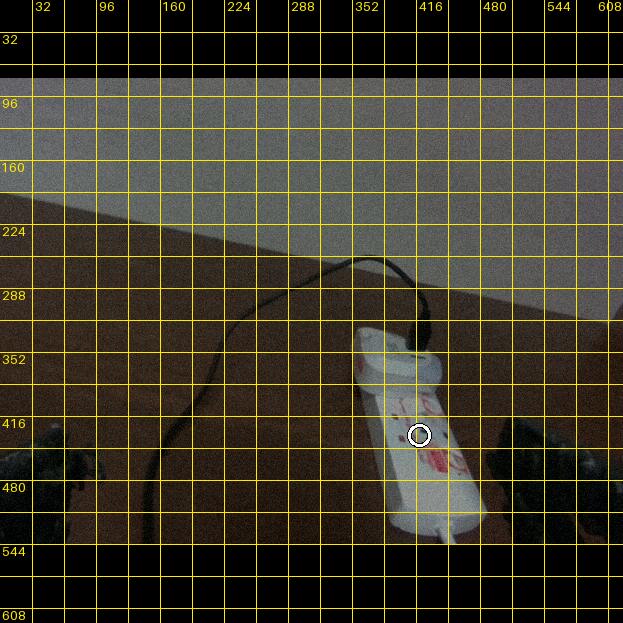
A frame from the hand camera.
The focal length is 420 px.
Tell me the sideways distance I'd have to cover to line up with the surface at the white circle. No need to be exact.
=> 11 centimetres to the right
